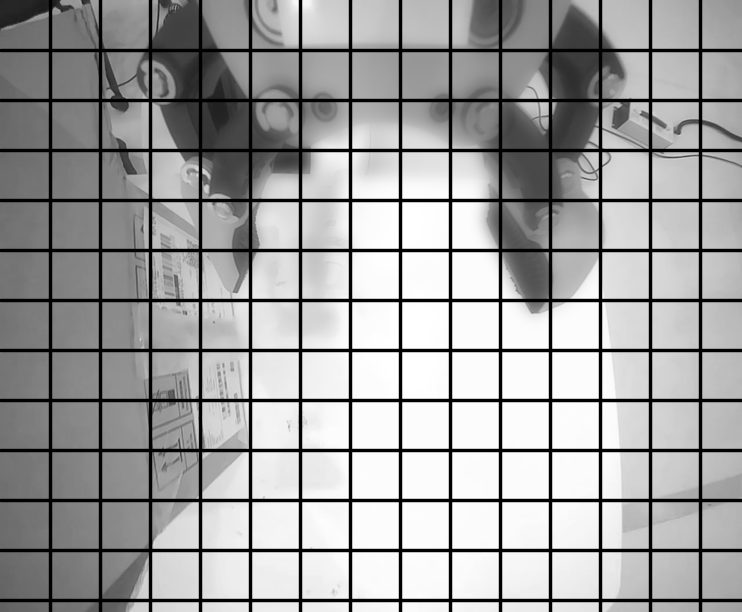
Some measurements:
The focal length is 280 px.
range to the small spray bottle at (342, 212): 32.0 cm
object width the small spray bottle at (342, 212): 3.8 cm
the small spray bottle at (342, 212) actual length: 14.1 cm
